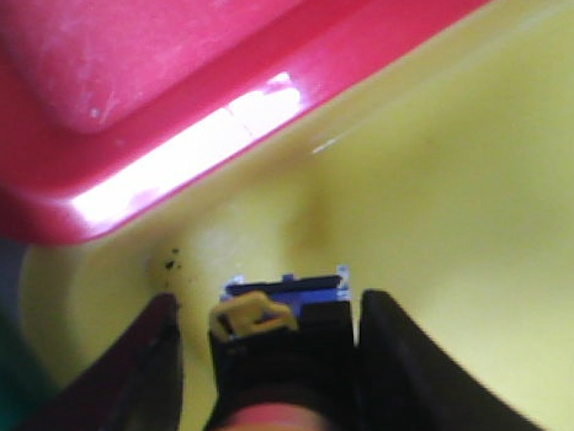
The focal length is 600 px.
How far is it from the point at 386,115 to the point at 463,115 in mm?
20

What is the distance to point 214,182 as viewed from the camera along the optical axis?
16.2cm

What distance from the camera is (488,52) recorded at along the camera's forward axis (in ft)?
0.52

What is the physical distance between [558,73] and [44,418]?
0.471ft

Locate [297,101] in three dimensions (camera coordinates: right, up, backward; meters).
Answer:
(0.002, 0.025, -0.133)

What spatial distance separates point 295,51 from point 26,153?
7.4cm

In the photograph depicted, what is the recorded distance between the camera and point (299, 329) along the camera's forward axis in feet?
0.38

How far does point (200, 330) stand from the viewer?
185 millimetres

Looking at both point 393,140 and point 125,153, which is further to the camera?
point 393,140

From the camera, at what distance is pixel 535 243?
0.560ft

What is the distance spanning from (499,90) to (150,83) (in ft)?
0.31

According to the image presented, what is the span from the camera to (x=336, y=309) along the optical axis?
12.0cm

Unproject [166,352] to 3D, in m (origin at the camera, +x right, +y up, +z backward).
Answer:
(-0.019, -0.022, -0.098)

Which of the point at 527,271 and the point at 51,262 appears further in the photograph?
the point at 527,271

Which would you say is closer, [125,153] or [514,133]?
[125,153]

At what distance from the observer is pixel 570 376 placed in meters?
0.18

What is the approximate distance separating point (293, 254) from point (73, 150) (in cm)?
6.8

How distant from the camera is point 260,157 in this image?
6.47 inches

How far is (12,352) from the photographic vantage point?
124 mm

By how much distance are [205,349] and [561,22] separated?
0.438 feet

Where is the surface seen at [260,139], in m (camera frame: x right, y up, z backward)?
(-0.006, 0.017, -0.135)
